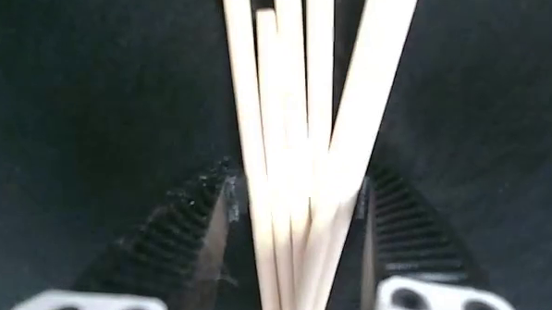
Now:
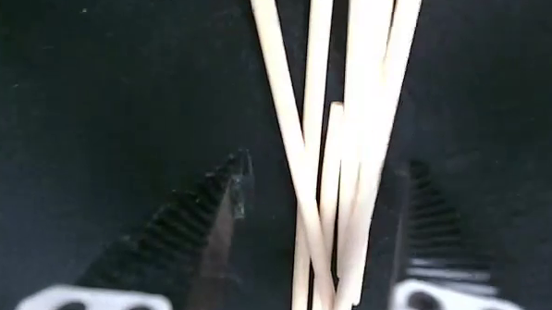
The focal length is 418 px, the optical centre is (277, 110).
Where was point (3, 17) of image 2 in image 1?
out of view
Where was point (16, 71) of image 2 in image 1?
out of view
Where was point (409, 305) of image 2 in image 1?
on the gripper
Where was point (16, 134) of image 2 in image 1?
out of view
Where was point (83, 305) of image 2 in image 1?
on the gripper
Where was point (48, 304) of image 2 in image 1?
on the gripper
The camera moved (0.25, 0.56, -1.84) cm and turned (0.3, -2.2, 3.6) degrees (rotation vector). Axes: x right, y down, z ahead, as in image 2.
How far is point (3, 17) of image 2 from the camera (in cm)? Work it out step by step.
Match in image 1: out of view, so can't triangulate
Estimated depth ≈ 12.1 cm
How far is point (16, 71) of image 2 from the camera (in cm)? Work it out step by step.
Match in image 1: out of view, so can't triangulate
Estimated depth ≈ 12.7 cm
